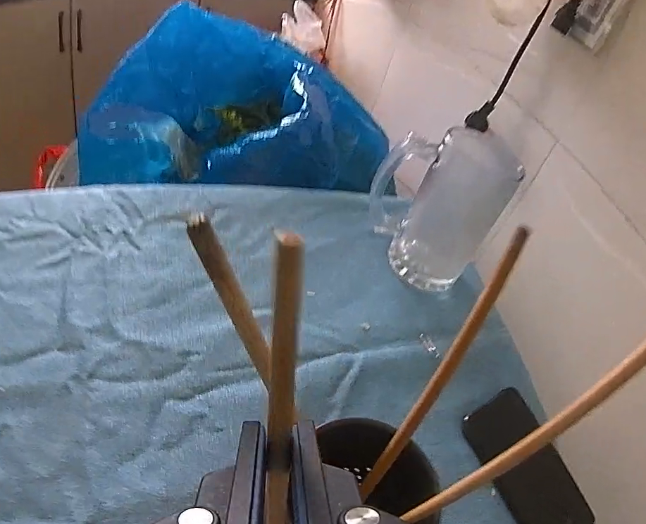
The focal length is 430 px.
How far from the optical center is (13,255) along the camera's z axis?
31.5 cm

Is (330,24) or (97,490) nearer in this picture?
(97,490)

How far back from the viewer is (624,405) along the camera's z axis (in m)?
0.38

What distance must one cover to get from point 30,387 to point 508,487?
37.9 cm

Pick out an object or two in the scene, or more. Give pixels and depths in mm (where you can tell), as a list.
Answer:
- chopstick (283, 344)
- black holder (378, 478): 192 mm
- blue towel (15, 373): 248 mm

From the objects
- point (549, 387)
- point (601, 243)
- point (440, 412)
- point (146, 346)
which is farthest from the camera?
point (549, 387)

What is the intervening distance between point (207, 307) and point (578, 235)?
16.89 inches

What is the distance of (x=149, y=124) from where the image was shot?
581 millimetres

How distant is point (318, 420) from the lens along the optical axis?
11.75 inches

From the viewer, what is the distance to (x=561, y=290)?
485 mm

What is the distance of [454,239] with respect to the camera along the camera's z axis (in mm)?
393

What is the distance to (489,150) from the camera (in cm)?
37.0

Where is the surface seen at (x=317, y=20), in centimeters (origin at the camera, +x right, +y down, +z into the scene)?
(0.0, -61.2, 97.1)

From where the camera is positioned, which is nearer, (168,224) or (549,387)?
(168,224)

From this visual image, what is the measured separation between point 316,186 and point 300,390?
0.32m

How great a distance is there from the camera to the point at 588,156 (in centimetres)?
43.9

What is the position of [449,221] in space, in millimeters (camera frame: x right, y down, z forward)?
(115, -38, 382)

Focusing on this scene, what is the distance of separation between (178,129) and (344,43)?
0.59 m
